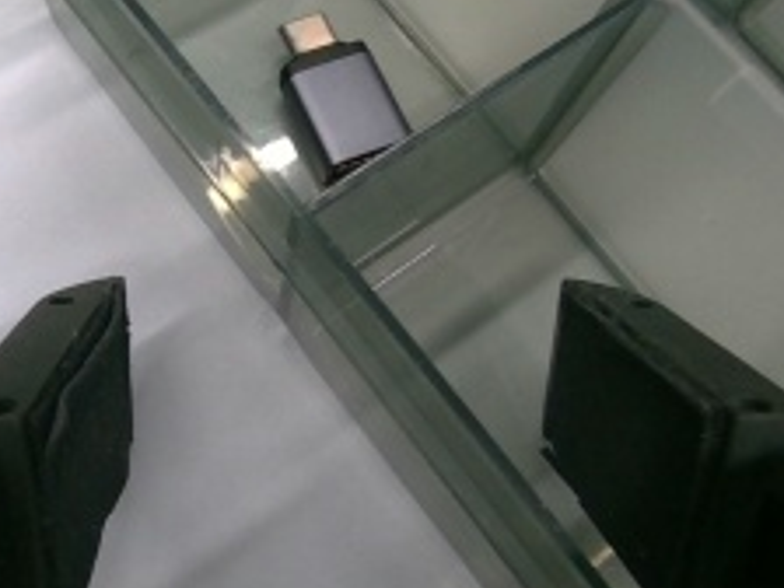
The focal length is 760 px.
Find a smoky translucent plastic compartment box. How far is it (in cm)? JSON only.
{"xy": [719, 99], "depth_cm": 8.2}
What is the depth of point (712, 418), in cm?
6.1
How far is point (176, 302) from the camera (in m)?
0.111
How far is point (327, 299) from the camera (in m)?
0.072
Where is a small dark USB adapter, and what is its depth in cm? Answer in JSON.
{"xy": [348, 117], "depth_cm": 11.1}
